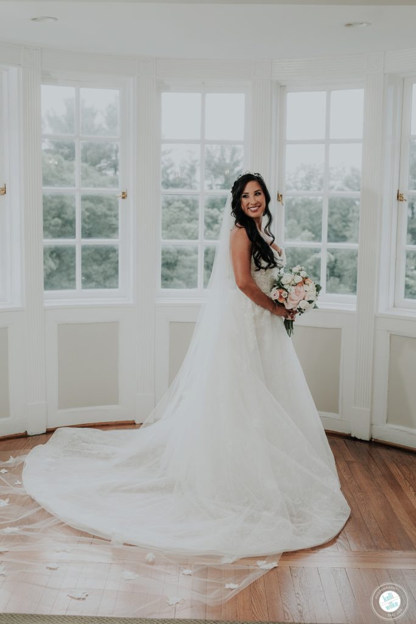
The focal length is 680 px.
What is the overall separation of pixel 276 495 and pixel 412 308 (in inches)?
78.5

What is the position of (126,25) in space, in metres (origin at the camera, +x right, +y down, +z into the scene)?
(-0.48, -1.71, 4.06)

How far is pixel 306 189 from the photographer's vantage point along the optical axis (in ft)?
16.7

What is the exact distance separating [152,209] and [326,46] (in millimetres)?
1640

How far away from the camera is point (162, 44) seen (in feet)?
14.7

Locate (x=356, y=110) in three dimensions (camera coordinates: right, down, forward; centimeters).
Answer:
(106, -144, 487)

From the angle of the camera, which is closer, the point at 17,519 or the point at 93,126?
the point at 17,519

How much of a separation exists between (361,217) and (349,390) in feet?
4.12

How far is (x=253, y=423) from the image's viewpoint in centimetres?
365

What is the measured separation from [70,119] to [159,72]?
73 centimetres

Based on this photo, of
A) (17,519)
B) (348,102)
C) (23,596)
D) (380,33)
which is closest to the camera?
(23,596)

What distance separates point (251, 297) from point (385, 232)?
1.45 m

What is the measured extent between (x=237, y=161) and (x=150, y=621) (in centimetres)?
349

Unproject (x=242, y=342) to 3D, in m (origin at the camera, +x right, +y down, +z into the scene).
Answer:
(0.19, 0.17, 3.81)

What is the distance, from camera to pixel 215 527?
3.27 m

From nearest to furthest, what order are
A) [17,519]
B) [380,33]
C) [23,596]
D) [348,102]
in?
[23,596] → [17,519] → [380,33] → [348,102]

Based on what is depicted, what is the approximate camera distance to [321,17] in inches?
151

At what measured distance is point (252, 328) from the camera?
384 cm

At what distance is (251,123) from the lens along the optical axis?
16.2 ft

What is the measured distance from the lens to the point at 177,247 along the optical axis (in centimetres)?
522

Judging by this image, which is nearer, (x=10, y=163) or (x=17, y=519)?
(x=17, y=519)

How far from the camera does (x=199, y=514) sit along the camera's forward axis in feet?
11.1
